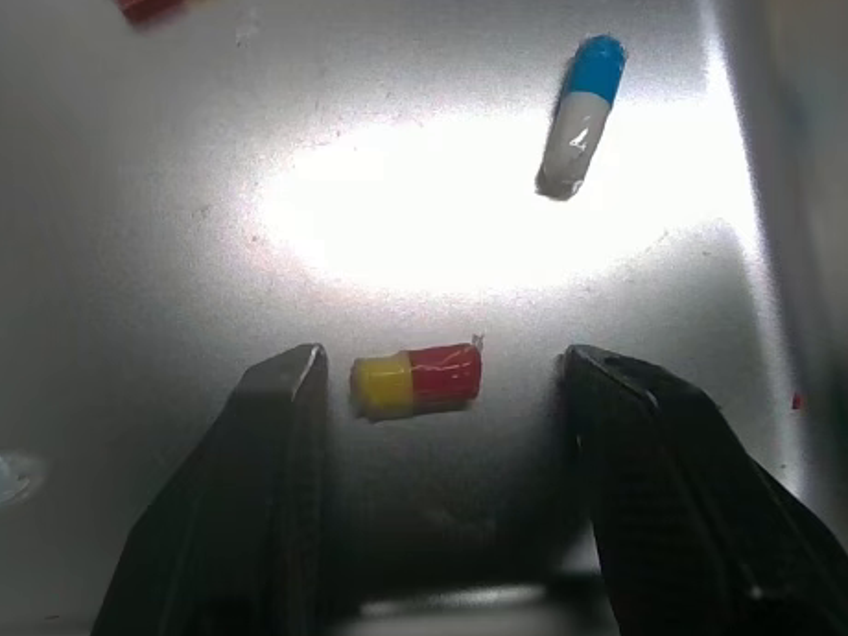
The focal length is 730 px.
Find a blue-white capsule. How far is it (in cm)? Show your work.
Pixel: (594, 78)
Edge pixels: (553, 195), (610, 35)
Span in the image = √((610 − 553)² + (195 − 35)²) = 170 px
Physical span ≈ 2.4 cm
Depth = focal length × physical span / span in the image = 730 × 2.4 / 170 = 10.3 cm
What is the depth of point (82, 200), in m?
0.109
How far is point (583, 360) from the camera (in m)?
0.093
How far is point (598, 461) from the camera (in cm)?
8.7
